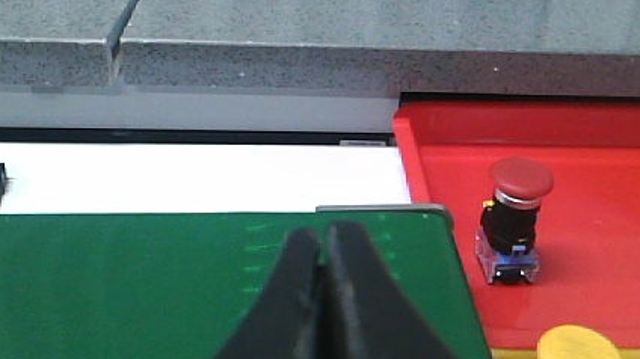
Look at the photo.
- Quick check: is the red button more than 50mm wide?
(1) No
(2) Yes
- 1
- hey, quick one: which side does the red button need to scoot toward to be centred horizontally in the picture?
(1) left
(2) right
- 1
